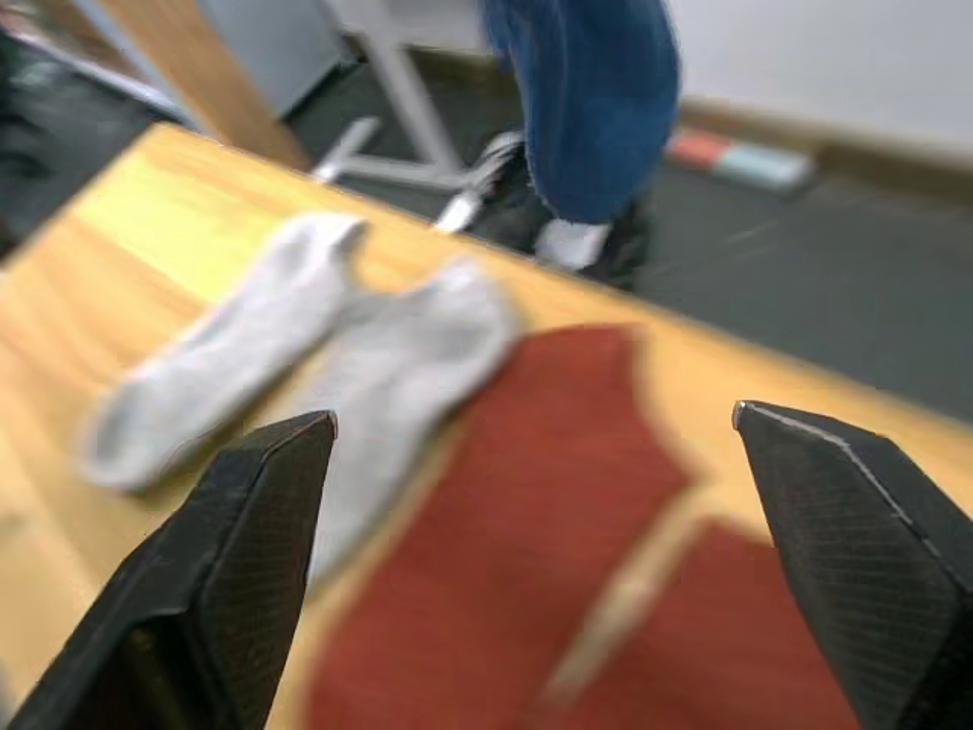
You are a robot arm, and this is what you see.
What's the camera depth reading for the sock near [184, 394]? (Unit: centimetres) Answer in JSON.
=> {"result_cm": 32.4}
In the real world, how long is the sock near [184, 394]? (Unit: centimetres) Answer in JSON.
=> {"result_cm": 20.2}
